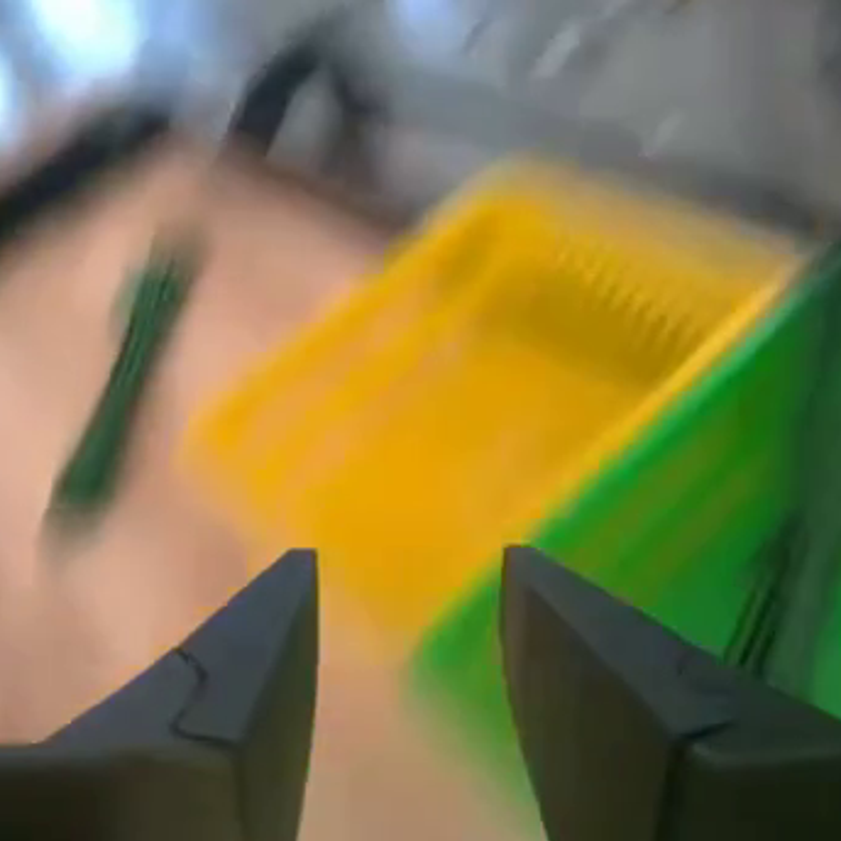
In the gripper's forward direction, the gap from the tips to the yellow basket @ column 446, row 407 measures 18 cm.
Aligning the TCP with the yellow basket requires a shift to the right.
